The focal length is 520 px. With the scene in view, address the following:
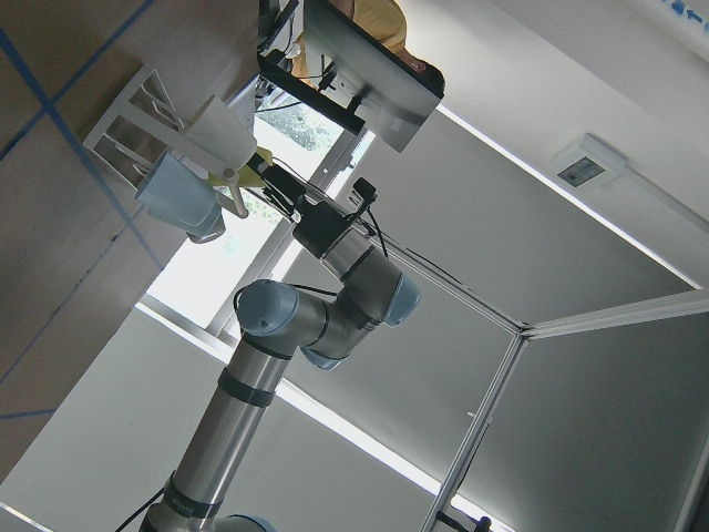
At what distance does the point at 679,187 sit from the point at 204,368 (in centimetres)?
236.2

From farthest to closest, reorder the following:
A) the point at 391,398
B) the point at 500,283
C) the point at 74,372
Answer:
1. the point at 500,283
2. the point at 391,398
3. the point at 74,372

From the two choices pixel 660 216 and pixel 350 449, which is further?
pixel 660 216

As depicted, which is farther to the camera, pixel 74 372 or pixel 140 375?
pixel 140 375

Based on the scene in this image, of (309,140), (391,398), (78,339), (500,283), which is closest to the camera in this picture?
(78,339)

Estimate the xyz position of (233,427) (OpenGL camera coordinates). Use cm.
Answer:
(-15.2, -19.8, -64.4)

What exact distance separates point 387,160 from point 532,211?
86.7cm

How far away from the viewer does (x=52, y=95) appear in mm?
531

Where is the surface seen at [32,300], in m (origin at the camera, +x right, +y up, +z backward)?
(-0.474, -0.047, -0.756)

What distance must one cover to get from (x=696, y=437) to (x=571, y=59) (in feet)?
7.065

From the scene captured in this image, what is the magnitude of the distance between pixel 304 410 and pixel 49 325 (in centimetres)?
164.5

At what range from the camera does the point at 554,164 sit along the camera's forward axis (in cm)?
263.6

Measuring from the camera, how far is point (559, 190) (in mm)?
2940

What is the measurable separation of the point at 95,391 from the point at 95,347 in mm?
1283

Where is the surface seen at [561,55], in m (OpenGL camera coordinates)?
(0.858, 0.887, -2.142)

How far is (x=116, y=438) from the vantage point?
2236 mm

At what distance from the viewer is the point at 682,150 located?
2.211 meters

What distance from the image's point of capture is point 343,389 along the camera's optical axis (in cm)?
252.0

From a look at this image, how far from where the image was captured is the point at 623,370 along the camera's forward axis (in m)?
2.814

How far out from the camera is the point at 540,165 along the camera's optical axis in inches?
111.94

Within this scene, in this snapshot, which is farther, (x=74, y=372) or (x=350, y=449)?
(x=350, y=449)

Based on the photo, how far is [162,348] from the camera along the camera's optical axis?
2343 millimetres

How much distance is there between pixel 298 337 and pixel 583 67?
78.81 inches
